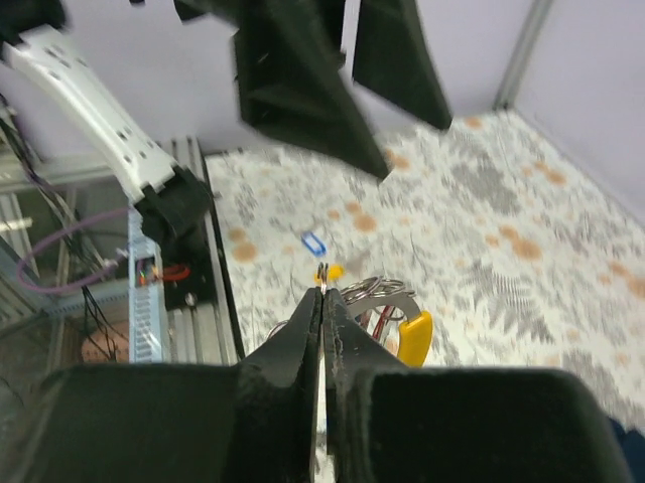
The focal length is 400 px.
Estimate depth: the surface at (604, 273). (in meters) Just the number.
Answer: 0.611
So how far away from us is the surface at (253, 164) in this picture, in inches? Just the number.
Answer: 29.4
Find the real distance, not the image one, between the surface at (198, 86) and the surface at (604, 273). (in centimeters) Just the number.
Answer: 75.9
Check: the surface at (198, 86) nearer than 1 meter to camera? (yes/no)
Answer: Yes
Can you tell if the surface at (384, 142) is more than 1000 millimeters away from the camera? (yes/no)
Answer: No
